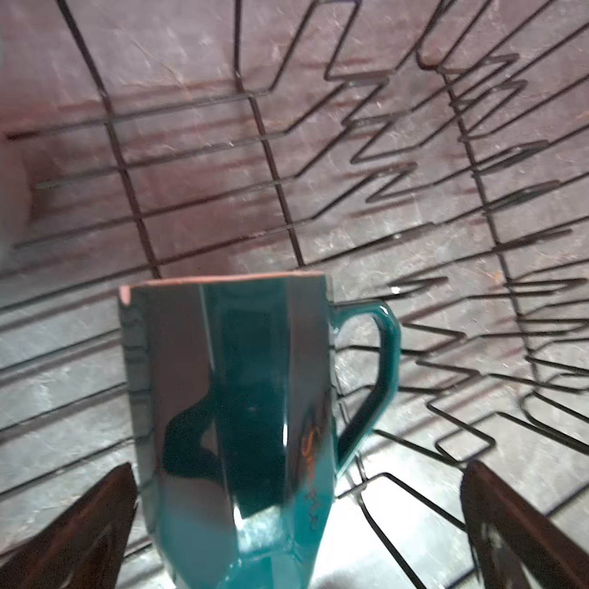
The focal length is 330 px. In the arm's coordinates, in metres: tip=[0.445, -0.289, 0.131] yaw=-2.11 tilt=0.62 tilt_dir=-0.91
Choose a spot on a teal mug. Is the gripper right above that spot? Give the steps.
Teal mug: pixel (244, 452)
Going straight down, the gripper lands at: (285, 467)
Offset right in the picture: about -0.013 m
Offset up in the picture: about 0.006 m
Picture right, in the arm's axes = (cos(yaw), sin(yaw)) = (cos(-2.11), sin(-2.11)) = (-0.513, -0.858)
Picture up, in the arm's axes = (-sin(yaw), cos(yaw)) = (0.858, -0.513)
Move = offset right * picture right + offset up * picture up = -0.013 * (-0.513, -0.858) + 0.006 * (0.858, -0.513) = (0.012, 0.008) m
Goal = tip + move = (0.445, -0.289) + (0.012, 0.008) = (0.457, -0.281) m
Distance to move = sqrt(0.012^2 + 0.008^2) = 0.014 m
Lined up (within 0.02 m)? 0.014 < 0.02, so yes
